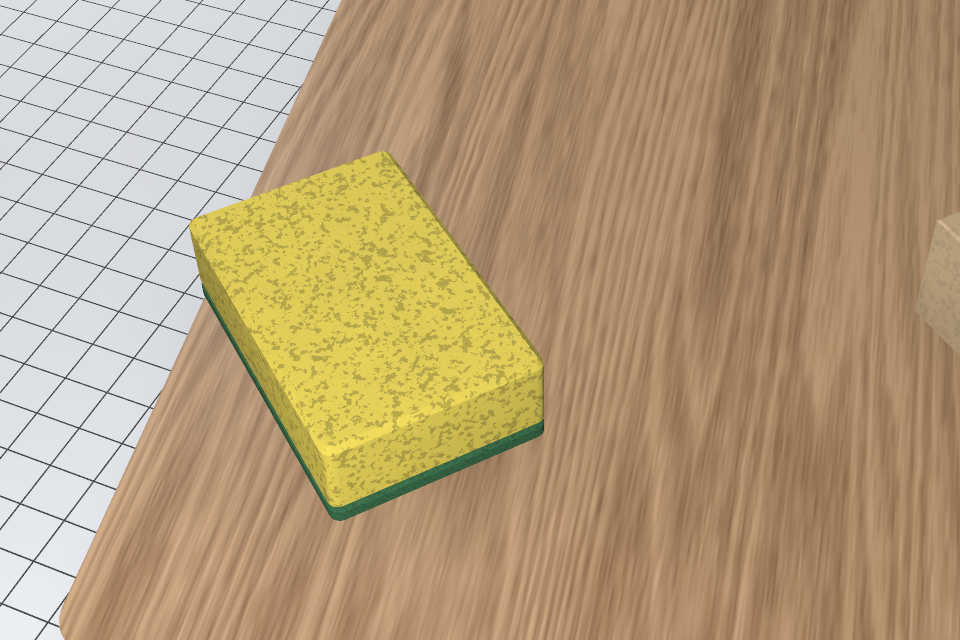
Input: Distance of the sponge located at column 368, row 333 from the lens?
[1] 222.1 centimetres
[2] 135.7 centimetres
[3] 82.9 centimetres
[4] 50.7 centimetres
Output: 4
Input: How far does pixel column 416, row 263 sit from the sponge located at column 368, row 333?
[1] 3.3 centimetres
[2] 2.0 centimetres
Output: 1
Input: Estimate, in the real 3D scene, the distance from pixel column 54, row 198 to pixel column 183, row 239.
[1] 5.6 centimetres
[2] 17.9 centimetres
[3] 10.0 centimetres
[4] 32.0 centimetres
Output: 1
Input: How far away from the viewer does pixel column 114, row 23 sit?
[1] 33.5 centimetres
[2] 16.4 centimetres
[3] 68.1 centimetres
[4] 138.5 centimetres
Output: 3
